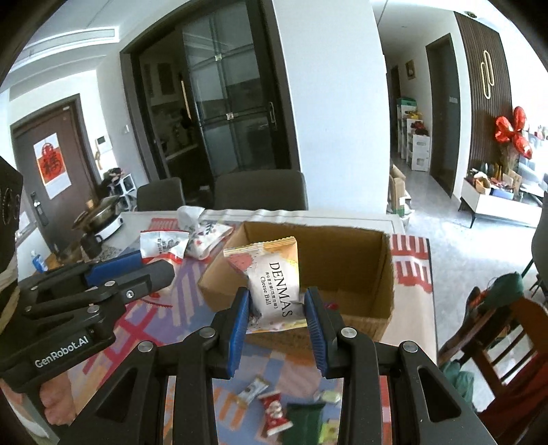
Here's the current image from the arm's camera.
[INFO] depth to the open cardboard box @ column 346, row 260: 0.32 m
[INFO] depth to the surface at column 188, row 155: 2.36 m
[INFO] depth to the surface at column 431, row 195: 2.07 m
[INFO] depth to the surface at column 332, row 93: 1.01 m
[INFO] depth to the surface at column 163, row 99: 2.03 m
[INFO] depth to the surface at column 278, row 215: 0.67 m
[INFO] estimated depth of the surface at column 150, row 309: 0.41 m
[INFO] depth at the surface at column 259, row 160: 1.54 m
